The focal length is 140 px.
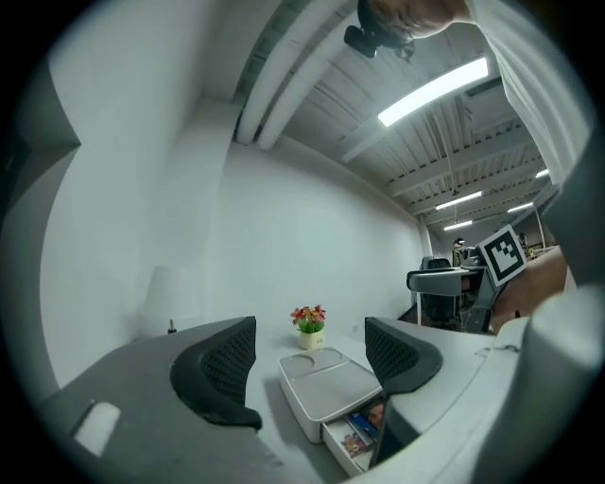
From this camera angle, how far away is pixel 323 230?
1532 millimetres

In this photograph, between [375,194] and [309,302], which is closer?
[309,302]

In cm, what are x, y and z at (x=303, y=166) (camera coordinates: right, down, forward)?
(-1.5, -89.3, 157.0)

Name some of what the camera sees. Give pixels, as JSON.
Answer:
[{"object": "box", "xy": [325, 384]}]

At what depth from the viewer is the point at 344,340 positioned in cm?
60.9

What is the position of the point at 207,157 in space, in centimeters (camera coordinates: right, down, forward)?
(-68.9, -60.0, 80.2)

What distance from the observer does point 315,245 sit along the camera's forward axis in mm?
1428

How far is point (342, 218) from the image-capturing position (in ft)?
5.733

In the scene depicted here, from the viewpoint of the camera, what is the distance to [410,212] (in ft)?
11.318

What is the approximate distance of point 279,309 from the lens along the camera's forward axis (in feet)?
3.596

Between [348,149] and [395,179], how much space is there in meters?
1.588

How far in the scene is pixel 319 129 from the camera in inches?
63.91

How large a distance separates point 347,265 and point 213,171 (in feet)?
5.191

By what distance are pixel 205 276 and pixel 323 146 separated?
1.982 m

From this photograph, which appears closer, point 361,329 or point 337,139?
point 361,329

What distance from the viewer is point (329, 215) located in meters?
1.627

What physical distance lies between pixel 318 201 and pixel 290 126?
102.8 centimetres

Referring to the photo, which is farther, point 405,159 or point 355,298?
point 405,159
